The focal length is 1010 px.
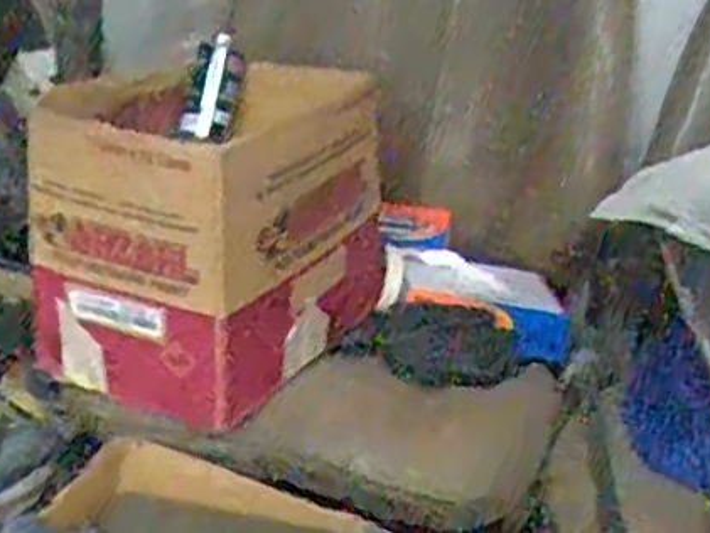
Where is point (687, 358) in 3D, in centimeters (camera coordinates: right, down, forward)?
(28.1, 7.8, 84.1)

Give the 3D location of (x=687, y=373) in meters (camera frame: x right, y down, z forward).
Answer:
(0.282, 0.091, 0.846)

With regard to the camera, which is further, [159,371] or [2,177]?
[2,177]

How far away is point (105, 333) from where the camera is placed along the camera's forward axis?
935mm

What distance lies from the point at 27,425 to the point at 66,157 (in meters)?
0.309

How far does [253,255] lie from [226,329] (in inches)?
2.71

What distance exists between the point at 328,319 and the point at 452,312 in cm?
14.5

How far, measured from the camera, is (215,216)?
2.739 feet

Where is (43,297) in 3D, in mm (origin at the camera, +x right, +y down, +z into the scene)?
(-292, 29, 956)

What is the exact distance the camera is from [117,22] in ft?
4.335

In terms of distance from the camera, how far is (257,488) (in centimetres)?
96.1

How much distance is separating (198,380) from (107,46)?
0.581 metres

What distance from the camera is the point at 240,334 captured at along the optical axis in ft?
2.913

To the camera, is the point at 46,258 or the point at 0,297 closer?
the point at 46,258

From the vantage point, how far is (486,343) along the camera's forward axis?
44.69 inches

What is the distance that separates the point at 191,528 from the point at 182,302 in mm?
241

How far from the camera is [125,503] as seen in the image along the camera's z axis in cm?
96.6

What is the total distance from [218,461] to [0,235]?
0.415 metres

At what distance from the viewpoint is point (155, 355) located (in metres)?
0.922

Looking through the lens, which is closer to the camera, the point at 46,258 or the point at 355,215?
the point at 46,258

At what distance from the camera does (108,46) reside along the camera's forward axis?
1318 mm
